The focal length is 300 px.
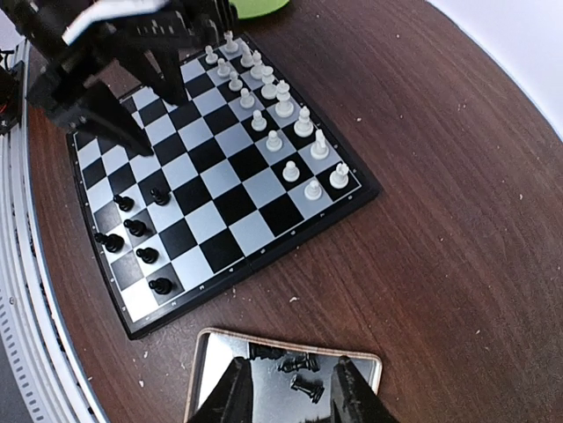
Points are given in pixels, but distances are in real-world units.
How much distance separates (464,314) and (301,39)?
1.287ft

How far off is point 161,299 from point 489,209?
358mm

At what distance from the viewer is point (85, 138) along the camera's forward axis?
312 mm

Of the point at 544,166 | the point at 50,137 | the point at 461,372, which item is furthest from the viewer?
the point at 50,137

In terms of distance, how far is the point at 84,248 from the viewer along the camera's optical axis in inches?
11.26

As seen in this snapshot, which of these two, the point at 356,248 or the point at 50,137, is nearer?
the point at 356,248

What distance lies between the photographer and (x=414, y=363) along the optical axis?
0.24m

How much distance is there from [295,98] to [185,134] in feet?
0.41

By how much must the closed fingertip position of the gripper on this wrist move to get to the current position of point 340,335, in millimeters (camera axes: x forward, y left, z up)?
(162, -49, -60)

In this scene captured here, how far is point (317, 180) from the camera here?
0.28 m

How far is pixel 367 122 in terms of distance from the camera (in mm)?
321

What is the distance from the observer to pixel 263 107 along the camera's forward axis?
310 millimetres

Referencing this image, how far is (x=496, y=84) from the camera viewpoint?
1.122ft

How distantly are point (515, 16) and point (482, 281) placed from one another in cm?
39.8

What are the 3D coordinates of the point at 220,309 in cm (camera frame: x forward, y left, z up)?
(26.5, 6.1, -9.4)

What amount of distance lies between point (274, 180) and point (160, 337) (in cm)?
19.1

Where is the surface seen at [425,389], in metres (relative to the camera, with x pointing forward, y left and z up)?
(0.232, -0.135, -0.175)

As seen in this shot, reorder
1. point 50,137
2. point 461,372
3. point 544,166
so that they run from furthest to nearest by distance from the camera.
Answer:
1. point 50,137
2. point 544,166
3. point 461,372

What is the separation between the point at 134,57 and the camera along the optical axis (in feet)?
0.64

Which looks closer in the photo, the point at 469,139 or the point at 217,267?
the point at 217,267

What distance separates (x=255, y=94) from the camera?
0.32m

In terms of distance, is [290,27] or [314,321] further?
[290,27]

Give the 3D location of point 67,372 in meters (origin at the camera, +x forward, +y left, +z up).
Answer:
(0.241, 0.249, -0.185)

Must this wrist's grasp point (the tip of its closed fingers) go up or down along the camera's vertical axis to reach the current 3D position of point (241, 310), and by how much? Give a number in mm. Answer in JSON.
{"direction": "down", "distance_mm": 39}

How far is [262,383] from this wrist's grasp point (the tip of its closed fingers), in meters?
0.18

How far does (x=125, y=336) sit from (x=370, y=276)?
0.25 m

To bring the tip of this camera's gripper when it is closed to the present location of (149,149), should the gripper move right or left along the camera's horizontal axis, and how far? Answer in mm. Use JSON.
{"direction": "left", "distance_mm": 102}
